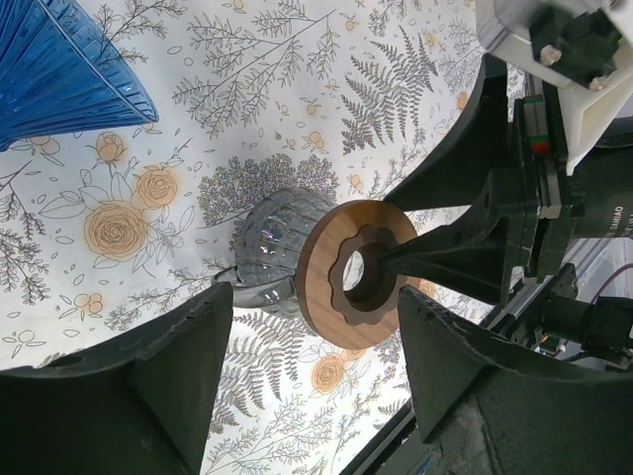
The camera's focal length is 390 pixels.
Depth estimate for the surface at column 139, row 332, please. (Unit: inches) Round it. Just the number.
4
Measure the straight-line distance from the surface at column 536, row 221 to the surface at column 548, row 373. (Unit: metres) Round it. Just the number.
0.11
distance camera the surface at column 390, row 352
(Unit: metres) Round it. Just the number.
0.43
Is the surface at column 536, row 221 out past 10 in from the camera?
No
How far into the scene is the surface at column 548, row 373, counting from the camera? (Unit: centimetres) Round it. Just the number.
6
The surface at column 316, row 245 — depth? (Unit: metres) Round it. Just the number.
0.23
